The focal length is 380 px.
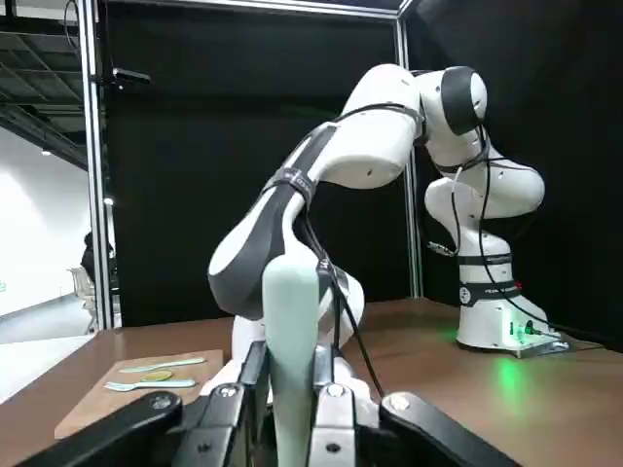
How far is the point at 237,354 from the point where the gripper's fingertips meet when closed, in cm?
36.7

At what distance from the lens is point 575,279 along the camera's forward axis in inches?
32.68

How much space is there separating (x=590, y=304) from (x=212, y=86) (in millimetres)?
1277

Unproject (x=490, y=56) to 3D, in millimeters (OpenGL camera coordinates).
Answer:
(494, 509, -1045)

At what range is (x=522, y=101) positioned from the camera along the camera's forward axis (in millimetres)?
947

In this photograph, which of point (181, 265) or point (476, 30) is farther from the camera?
point (181, 265)

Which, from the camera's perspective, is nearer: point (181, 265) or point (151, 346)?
point (151, 346)

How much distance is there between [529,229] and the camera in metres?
0.946

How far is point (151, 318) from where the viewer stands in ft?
4.197

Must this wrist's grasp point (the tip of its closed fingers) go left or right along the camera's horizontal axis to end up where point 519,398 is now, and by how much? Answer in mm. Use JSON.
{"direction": "right", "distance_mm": 324}

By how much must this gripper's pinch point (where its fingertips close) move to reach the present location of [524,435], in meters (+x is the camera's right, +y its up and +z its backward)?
(0.275, -0.198, -0.317)

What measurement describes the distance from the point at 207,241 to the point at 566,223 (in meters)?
1.049

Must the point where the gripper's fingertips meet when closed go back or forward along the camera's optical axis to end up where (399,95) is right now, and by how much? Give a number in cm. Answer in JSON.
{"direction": "forward", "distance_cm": 38.1}

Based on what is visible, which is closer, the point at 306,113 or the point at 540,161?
the point at 540,161

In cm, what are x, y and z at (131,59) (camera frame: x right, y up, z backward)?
(-61.4, 60.7, -126.8)

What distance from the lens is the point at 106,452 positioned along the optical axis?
86mm

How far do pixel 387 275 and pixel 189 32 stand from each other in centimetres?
113.7

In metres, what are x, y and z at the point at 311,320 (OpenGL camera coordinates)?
(-0.001, -0.030, -0.137)

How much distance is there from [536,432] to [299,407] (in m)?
0.481

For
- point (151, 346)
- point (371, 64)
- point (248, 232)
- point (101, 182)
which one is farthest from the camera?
point (371, 64)

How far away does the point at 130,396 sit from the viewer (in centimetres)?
63.7

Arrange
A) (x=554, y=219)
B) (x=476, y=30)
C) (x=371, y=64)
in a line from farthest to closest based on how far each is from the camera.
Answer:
(x=371, y=64) → (x=476, y=30) → (x=554, y=219)

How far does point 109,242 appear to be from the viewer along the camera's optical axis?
1.255 meters

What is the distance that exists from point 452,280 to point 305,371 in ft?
4.117

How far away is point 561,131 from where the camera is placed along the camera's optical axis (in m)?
0.848

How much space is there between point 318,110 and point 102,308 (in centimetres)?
101.8

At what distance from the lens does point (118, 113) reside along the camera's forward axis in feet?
4.140
